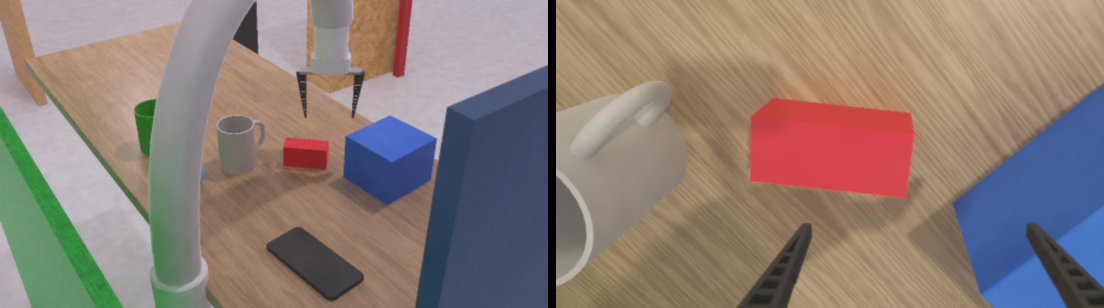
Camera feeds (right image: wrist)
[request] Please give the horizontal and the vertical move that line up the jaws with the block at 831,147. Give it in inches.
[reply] left 1.7; up 0.5
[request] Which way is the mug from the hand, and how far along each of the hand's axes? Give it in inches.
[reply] left 5.8; up 0.3; forward 1.5
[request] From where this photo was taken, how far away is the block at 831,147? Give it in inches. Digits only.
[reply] 9.1
